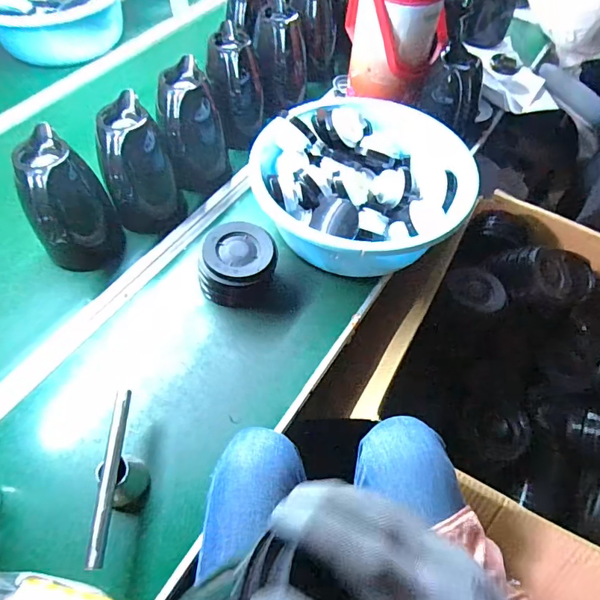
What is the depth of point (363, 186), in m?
0.735
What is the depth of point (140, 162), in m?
0.744
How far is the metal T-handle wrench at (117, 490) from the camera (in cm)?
55.4
